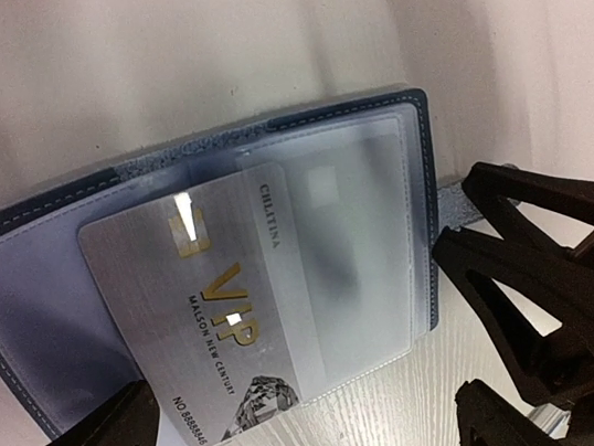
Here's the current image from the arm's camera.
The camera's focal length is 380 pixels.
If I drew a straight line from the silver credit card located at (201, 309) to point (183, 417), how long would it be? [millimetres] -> 42 mm
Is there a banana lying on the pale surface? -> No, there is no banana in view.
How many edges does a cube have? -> A cube has 12 edges.
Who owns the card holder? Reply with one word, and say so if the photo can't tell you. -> Unknown
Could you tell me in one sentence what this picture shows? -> A silver card with gold VIP lettering sits in an open, dark-edged holder with clear plastic pockets on a pale surface, with black gripper fingers at the edge of the view.
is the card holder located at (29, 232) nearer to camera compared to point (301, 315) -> yes
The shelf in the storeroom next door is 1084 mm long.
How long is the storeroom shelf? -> The storeroom shelf is 1084 mm long.
